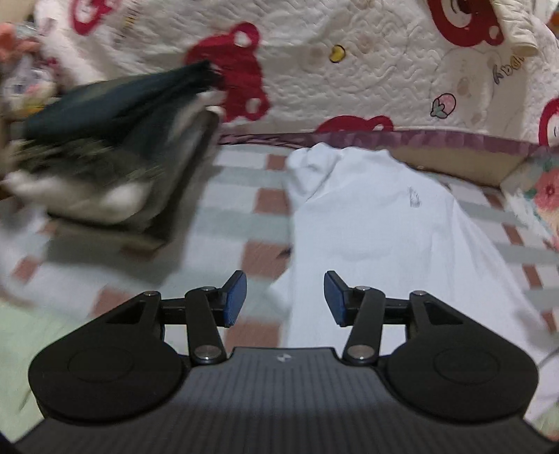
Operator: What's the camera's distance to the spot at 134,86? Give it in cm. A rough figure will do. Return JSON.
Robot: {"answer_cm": 29}
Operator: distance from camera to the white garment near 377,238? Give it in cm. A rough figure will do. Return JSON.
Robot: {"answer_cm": 43}
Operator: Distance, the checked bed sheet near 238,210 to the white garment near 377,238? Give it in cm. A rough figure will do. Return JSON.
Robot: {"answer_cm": 25}
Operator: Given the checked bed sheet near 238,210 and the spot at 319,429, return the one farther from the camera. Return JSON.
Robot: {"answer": "checked bed sheet near 238,210"}
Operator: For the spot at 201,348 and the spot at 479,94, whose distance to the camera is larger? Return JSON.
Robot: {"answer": "spot at 479,94"}
